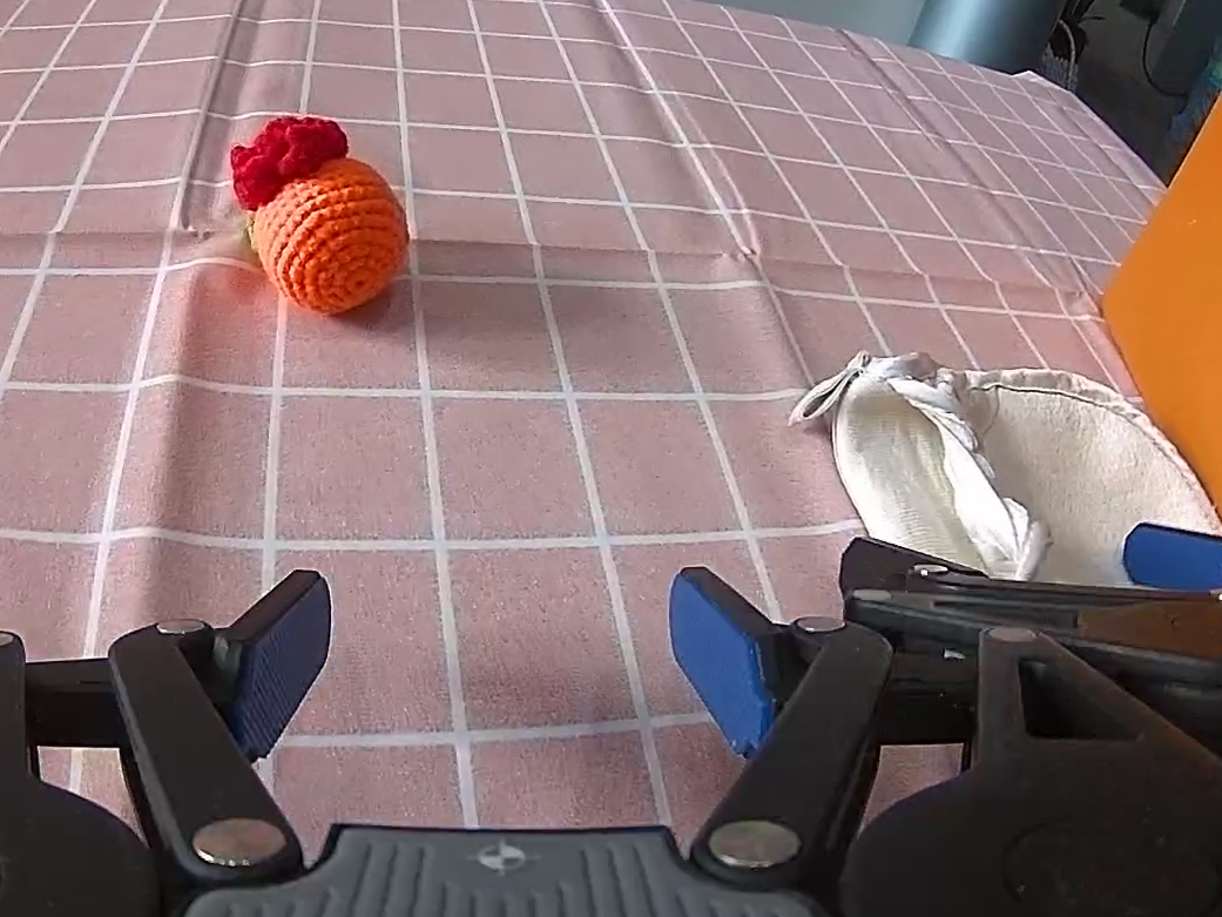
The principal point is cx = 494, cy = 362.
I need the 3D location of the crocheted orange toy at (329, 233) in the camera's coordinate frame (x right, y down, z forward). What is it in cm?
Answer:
(-4.4, -3.8, 22.0)
